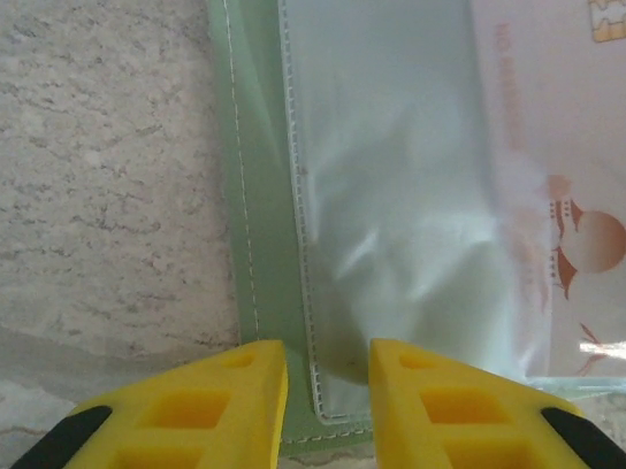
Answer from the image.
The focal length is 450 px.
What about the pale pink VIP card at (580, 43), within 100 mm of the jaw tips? yep
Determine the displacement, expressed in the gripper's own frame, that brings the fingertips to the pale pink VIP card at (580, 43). right by 53 mm, up by 60 mm, forward by 30 mm
